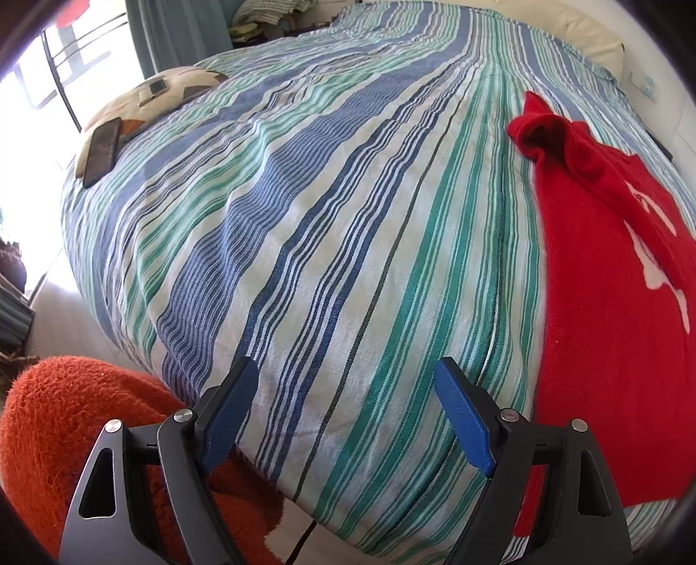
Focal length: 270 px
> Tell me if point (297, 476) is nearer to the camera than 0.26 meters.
yes
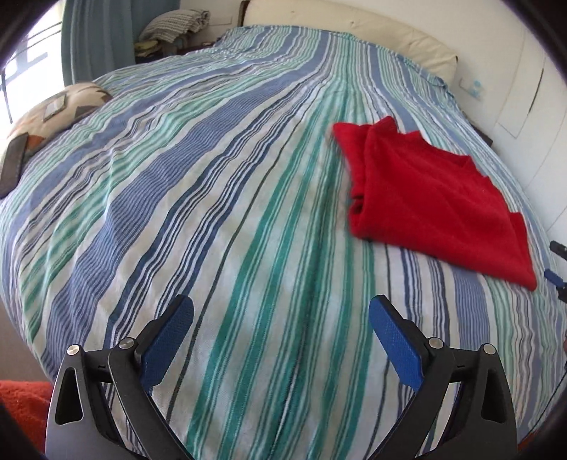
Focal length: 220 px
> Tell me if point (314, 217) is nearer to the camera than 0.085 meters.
no
